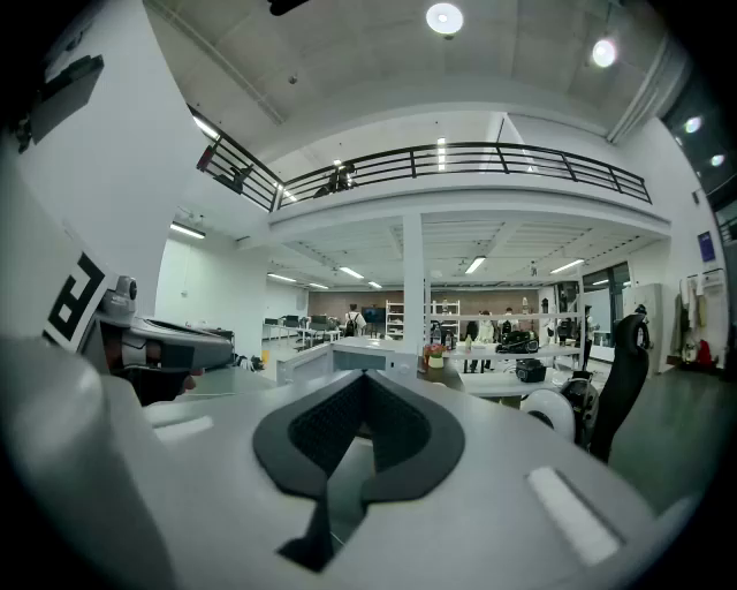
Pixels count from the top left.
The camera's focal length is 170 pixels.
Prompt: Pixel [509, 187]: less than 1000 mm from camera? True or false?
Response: False.

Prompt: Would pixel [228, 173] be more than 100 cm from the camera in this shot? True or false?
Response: True.

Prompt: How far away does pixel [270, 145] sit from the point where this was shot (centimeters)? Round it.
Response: 304 cm.

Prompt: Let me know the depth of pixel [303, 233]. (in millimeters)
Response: 2412 mm.

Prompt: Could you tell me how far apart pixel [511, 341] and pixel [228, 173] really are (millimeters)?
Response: 4408 mm.

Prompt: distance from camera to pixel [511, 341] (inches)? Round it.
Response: 59 in.

